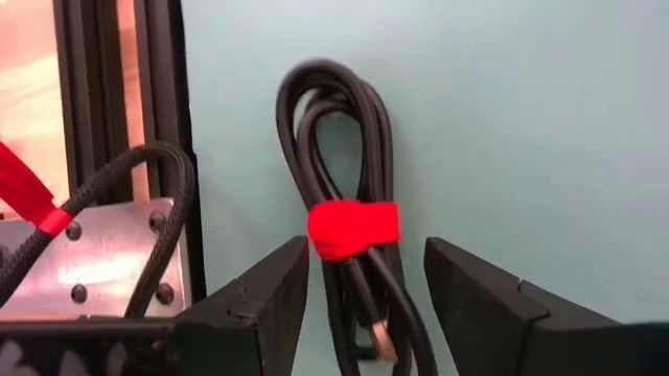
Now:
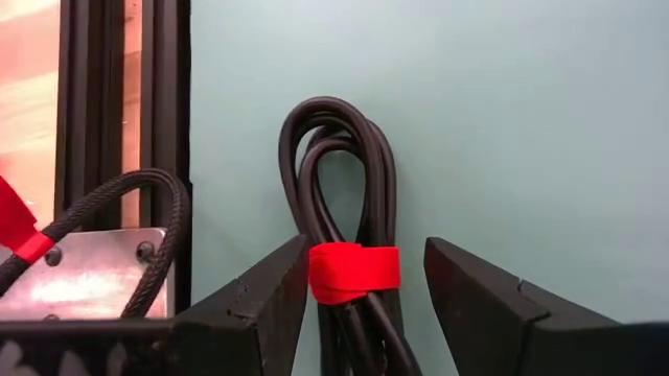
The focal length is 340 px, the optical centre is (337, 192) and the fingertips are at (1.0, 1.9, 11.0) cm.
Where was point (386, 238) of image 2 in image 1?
[384, 193]
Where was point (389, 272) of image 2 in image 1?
[388, 225]
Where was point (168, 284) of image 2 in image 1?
[181, 250]
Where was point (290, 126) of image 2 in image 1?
[286, 89]
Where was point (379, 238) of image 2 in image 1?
[378, 194]
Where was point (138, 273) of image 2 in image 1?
[151, 242]
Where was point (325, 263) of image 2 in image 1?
[326, 221]
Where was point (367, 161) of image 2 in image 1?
[362, 121]
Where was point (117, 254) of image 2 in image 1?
[131, 225]
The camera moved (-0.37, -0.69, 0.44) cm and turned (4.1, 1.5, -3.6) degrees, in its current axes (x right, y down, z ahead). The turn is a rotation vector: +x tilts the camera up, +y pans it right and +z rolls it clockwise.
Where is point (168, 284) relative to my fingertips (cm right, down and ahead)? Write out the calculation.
In image 1: (181, 250)
Lens distortion: small
Corrected for the turn = (181, 250) rotated by (-4.1, -1.5, 3.6) degrees = (164, 266)
Disparity in y = 266 - 284 = -18 px
Pixels from centre = 266 - 192 = 74 px
Depth = (focal length · move down - pixels from centre · move ahead) / disparity = (340 · (-0.69) - 74 · 0.44) / (-18) = (-234.6 - 32.56) / (-18) = -267.16 / (-18) = 14.8 cm
Right of the camera = (x - centre x) · depth / focal length = (168 - 337) · 14.8 / 340 = -7.4 cm
Down from the camera = (y - centre y) · depth / focal length = (284 - 192) · 14.8 / 340 = 4.0 cm
Offset = (right, down, depth) - fingertips = (-7.4, 4.0, 14.8) - (1.0, 1.9, 11.0) = (-8.4, 2.1, 3.8) cm
Between the fingers? no
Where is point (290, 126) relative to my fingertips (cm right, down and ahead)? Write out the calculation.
In image 1: (286, 89)
Lens distortion: small
Corrected for the turn = (286, 89) rotated by (-4.1, -1.5, 3.6) degrees = (284, 111)
Disparity in y = 111 - 126 = -15 px
Pixels from centre = 111 - 192 = -81 px
Depth = (focal length · move down - pixels from centre · move ahead) / disparity = (340 · (-0.69) - (-81) · 0.44) / (-15) = (-234.6 - (-35.64)) / (-15) = -198.96 / (-15) = 13.3 cm
Right of the camera = (x - centre x) · depth / focal length = (290 - 337) · 13.3 / 340 = -1.8 cm
Down from the camera = (y - centre y) · depth / focal length = (126 - 192) · 13.3 / 340 = -2.6 cm
Offset = (right, down, depth) - fingertips = (-1.8, -2.6, 13.3) - (1.0, 1.9, 11.0) = (-2.8, -4.5, 2.3) cm
Between the fingers? no
